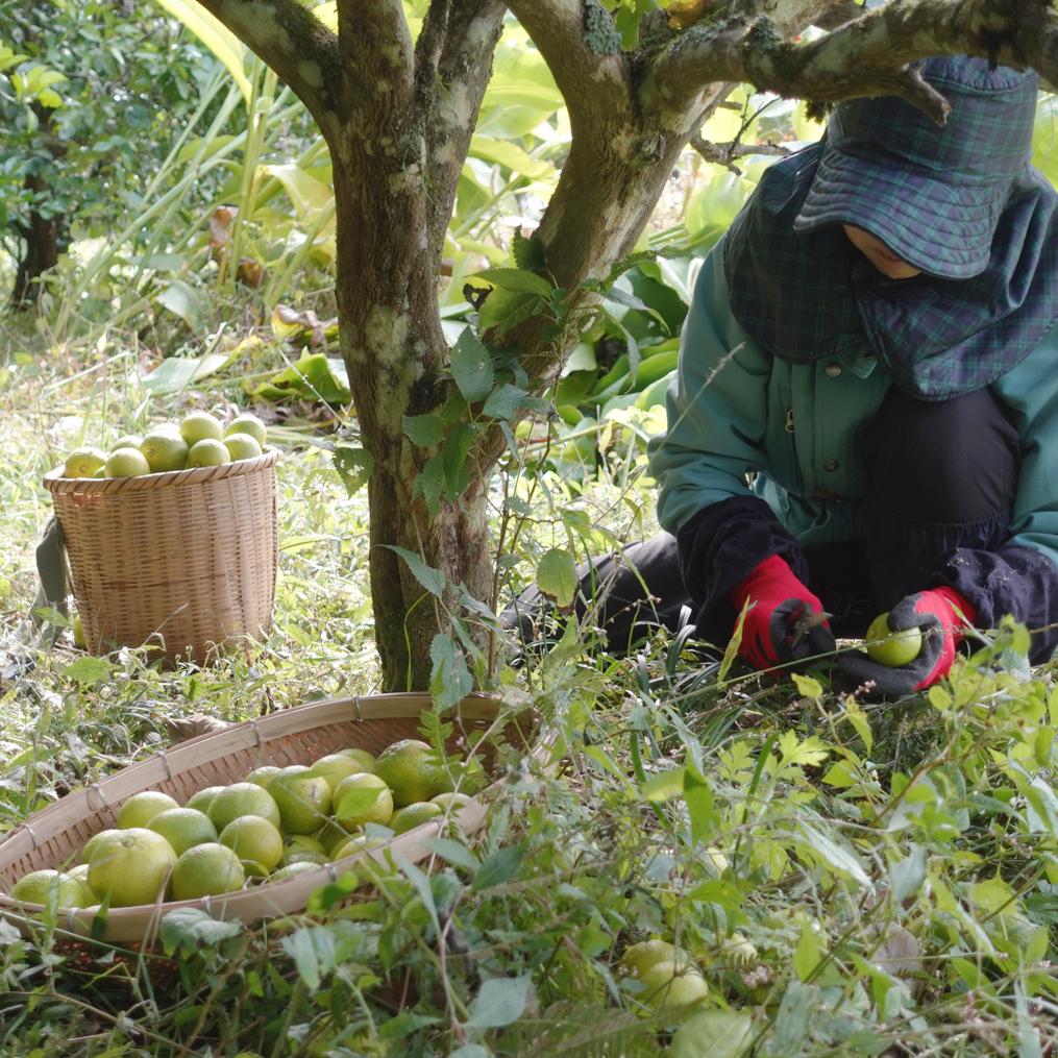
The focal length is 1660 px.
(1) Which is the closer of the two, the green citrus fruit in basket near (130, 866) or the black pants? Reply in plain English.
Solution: I'd say the green citrus fruit in basket.
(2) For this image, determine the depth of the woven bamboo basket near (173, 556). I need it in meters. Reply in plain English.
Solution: 2.16 m, roughly.
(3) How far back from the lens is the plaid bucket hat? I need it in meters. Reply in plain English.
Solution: 1.65 m or so.
